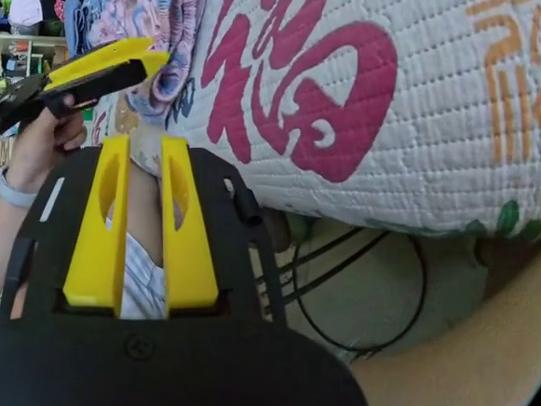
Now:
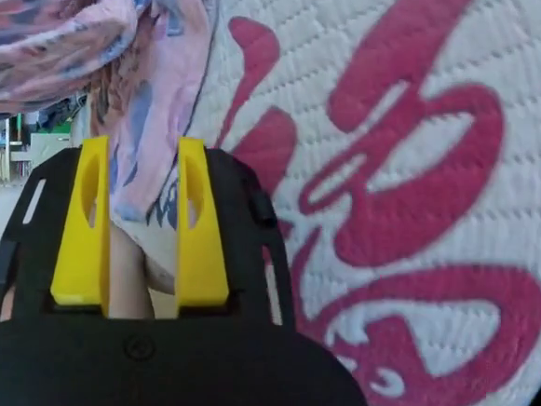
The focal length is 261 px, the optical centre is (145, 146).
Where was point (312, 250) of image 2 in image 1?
[264, 74]
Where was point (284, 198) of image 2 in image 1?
[247, 56]
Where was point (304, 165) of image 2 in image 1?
[254, 34]
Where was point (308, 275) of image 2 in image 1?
[265, 89]
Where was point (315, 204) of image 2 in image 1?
[261, 50]
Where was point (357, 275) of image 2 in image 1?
[286, 72]
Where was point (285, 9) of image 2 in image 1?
out of view
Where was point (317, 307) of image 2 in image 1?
[273, 106]
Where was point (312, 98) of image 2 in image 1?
[255, 1]
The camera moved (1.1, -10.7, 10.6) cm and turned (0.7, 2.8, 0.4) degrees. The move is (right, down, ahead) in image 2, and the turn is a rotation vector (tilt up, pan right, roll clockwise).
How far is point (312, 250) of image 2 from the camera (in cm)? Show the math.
Match in image 1: (264, 74)
Lens distortion: too large to triangulate
Depth by eye ~ 10.3 cm
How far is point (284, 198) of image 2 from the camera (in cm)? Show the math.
Match in image 1: (247, 56)
Lens distortion: too large to triangulate
Depth by eye ~ 12.2 cm
